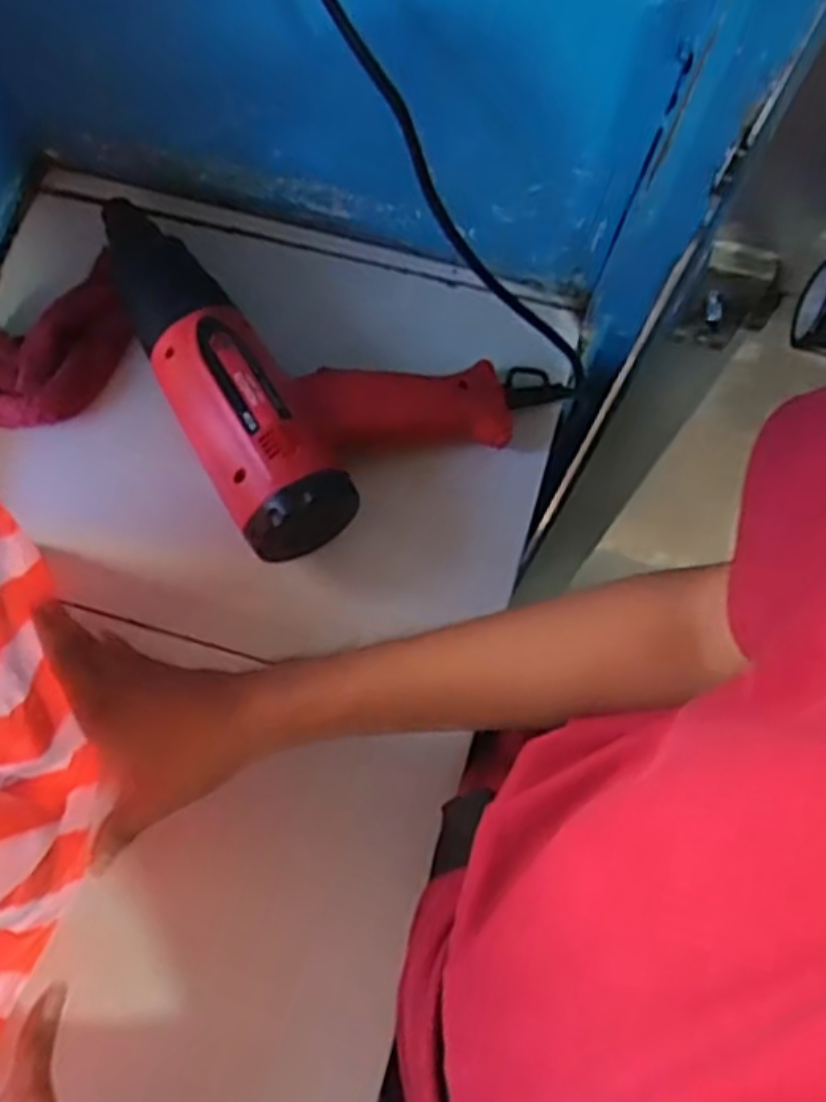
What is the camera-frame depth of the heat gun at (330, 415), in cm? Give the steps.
Opposite edges: (103, 204), (569, 395)
Actual span parallel to the image plane ≈ 32.0 cm
Span in pixels = sqrt((569 - 103)^2 + (395 - 204)^2) = 504 px
Focal length ≈ 960 px
Distance from the camera = focal length * actual span / span in pixels = 960 * 32.0 / 504 = 61.0 cm
